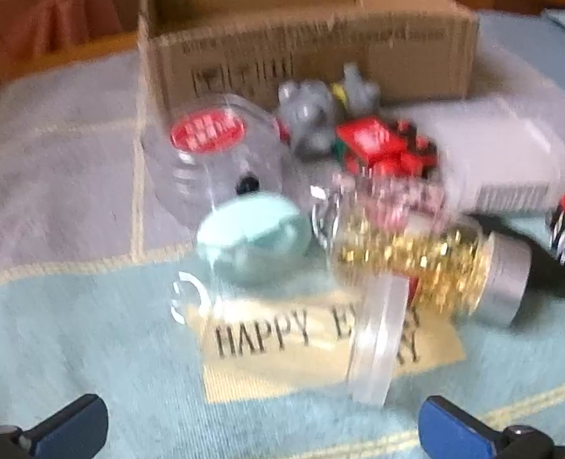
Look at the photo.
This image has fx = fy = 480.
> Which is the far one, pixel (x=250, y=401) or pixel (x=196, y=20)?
Pixel (x=196, y=20)
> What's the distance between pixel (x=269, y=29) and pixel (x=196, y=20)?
9.4 inches
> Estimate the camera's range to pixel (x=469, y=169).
9.6 inches
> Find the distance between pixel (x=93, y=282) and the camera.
9.2 inches
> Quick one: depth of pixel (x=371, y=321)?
6.8 inches
